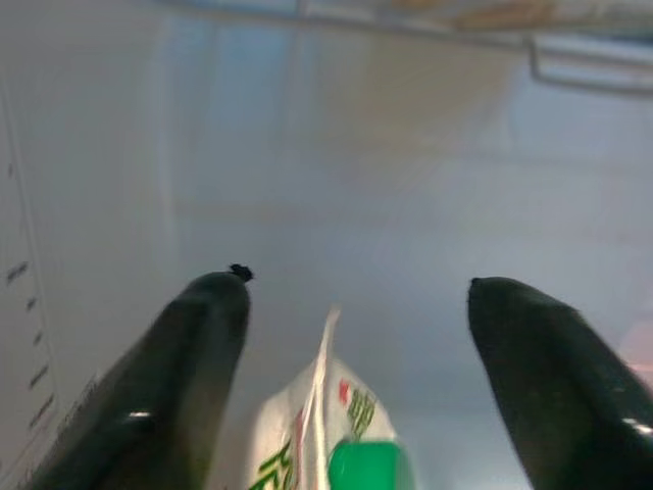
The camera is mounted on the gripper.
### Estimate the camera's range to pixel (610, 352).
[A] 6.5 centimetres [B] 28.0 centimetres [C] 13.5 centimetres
[A]

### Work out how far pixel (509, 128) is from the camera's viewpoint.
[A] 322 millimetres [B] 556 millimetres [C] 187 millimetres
[C]

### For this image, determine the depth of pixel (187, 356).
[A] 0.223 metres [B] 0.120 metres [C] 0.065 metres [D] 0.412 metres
[C]

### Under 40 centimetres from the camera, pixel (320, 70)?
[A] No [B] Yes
[B]

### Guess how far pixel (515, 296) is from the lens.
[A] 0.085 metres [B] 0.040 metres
[A]

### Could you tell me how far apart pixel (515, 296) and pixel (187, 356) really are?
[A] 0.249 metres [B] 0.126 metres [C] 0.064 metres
[C]

